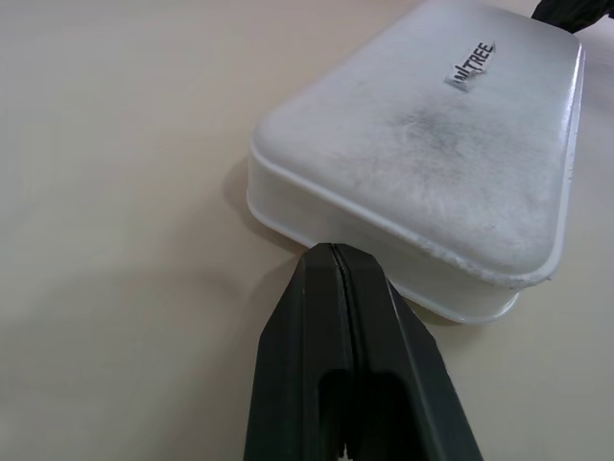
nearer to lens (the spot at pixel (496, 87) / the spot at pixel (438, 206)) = spot at pixel (438, 206)
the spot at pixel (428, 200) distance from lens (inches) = 3.3
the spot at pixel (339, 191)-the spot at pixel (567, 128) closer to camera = spot at pixel (339, 191)
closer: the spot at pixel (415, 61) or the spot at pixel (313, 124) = spot at pixel (313, 124)
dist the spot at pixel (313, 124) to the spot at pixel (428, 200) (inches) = 1.5
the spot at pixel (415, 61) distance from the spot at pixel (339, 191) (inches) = 3.0
